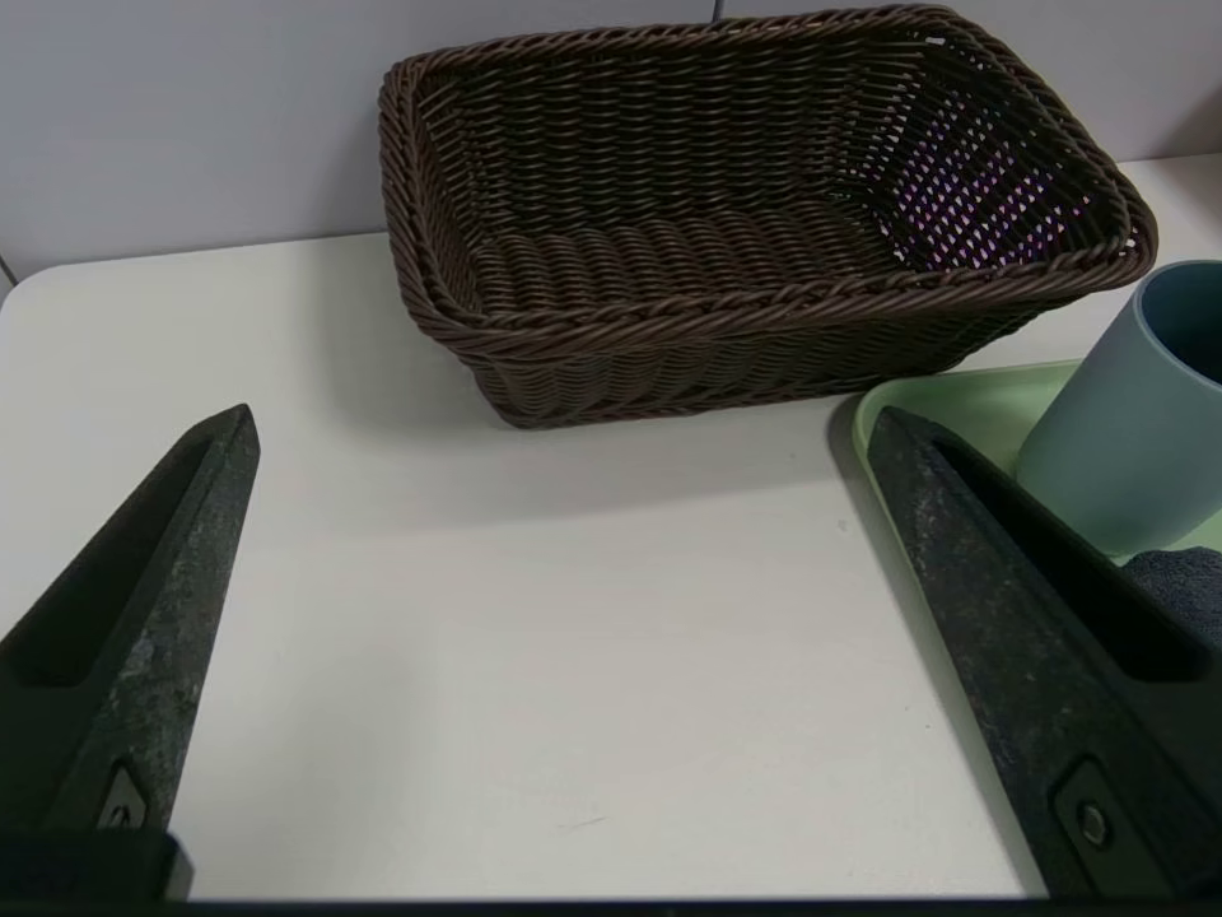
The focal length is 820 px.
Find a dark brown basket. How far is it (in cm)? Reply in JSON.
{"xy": [737, 212], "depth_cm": 46.5}
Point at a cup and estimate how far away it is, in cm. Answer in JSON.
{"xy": [1179, 415], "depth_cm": 27.0}
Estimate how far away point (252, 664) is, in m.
0.326
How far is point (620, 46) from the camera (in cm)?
39.7
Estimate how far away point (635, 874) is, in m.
0.275
